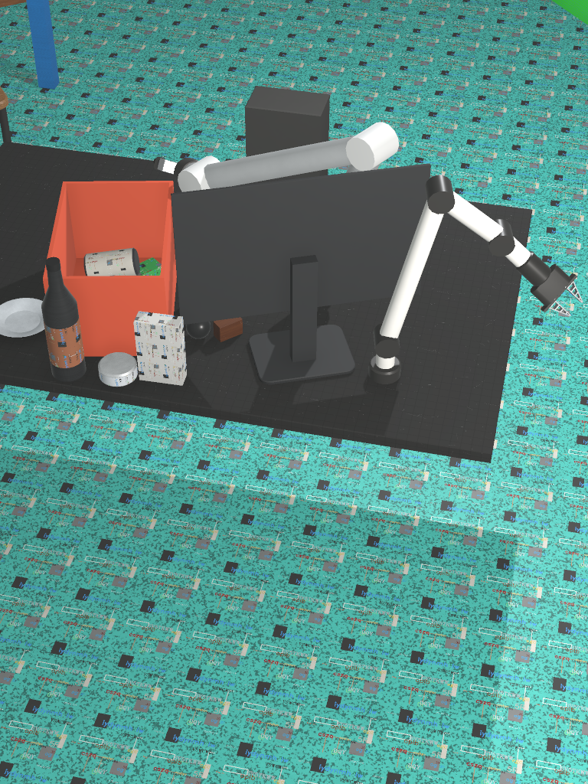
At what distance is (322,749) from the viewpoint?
3032mm

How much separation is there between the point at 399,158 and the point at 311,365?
225.2 cm

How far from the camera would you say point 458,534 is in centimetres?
353.3

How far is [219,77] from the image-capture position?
5.415 meters

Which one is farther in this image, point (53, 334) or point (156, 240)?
point (156, 240)

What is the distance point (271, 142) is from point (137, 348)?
183.1cm

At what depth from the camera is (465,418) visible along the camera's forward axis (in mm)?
2777

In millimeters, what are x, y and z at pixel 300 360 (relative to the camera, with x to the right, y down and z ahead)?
(15, -69, 2899)

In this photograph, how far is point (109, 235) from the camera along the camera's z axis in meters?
3.153

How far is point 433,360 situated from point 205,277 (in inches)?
22.20

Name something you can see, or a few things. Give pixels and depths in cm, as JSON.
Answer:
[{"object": "block", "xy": [227, 328], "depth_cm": 295.0}, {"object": "can", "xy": [112, 262], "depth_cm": 304.0}]

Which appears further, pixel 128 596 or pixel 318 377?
pixel 128 596

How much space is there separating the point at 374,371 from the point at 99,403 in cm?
132.2

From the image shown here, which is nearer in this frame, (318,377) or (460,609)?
(318,377)

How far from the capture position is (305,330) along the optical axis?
9.324ft

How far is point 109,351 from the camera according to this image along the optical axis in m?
2.916

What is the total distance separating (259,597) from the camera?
3.368 meters

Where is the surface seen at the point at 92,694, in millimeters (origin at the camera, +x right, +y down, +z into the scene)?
(-490, 735, 3144)
